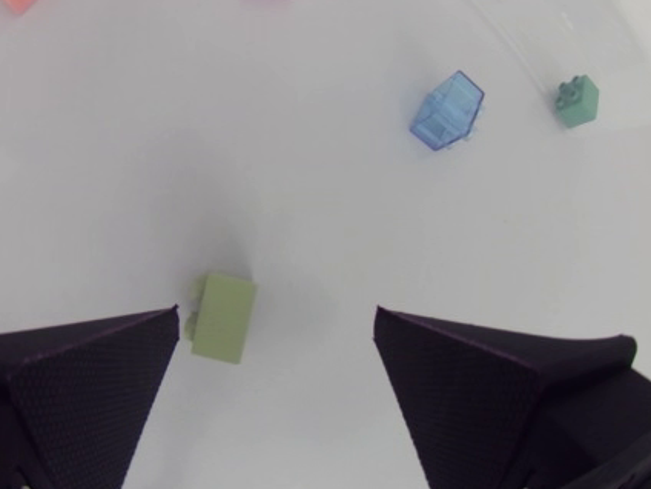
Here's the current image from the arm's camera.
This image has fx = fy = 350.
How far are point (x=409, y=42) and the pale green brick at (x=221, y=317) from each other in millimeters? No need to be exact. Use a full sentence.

Measured in 3D, the distance from point (x=409, y=42) to the pale green brick at (x=221, y=317) is 184mm.

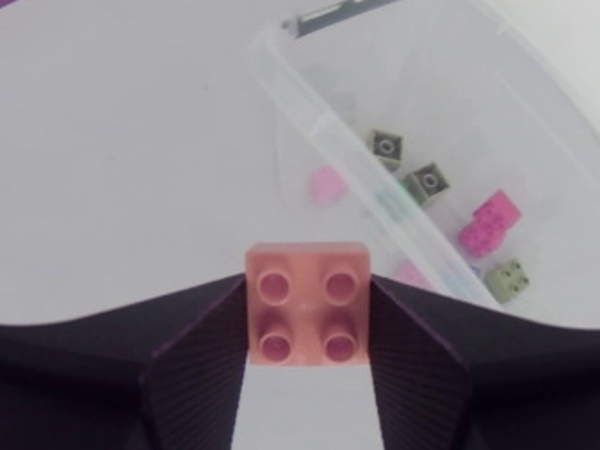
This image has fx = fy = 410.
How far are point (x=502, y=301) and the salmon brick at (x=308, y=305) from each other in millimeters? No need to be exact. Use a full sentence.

Measured in 3D, the distance from point (x=502, y=301) to the salmon brick at (x=308, y=305) is 305mm.

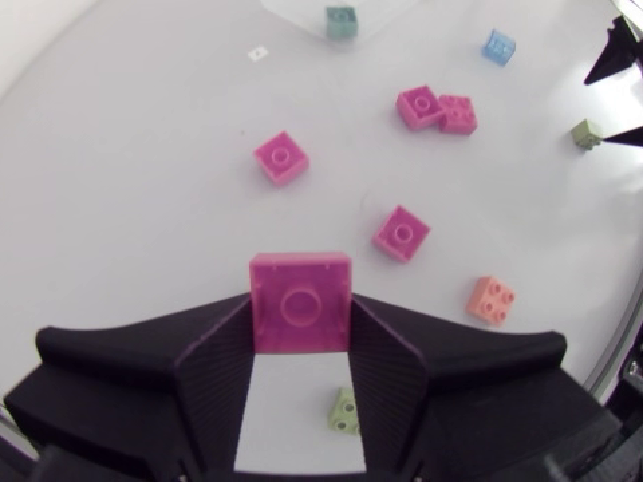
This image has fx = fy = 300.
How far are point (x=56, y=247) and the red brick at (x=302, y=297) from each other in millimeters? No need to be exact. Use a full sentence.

Measured in 3D, the distance from point (x=56, y=247) to the red brick at (x=302, y=297) is 307mm.

